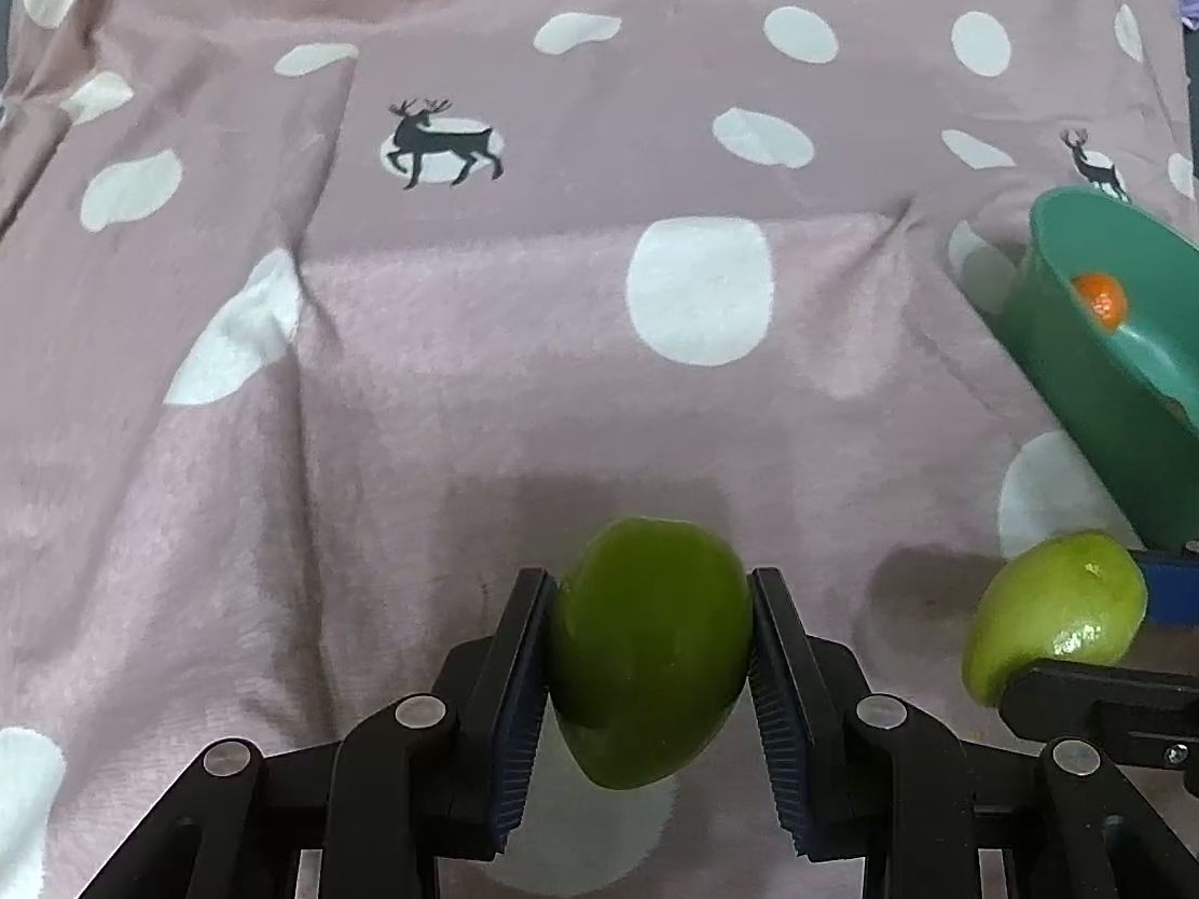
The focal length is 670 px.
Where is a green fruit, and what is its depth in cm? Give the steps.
Location: (653, 610)
Opposite edges: (548, 645), (747, 665)
Span in the image = √((747 - 548)² + (665 - 645)²) = 200 px
Physical span ≈ 3.1 cm
Depth = focal length × physical span / span in the image = 670 × 3.1 / 200 = 10.4 cm
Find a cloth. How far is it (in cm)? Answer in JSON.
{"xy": [431, 202], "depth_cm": 29.7}
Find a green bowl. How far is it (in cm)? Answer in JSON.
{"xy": [1198, 362], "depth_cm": 30.3}
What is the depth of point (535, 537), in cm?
20.4
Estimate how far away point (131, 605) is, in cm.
14.9
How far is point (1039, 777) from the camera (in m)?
0.063
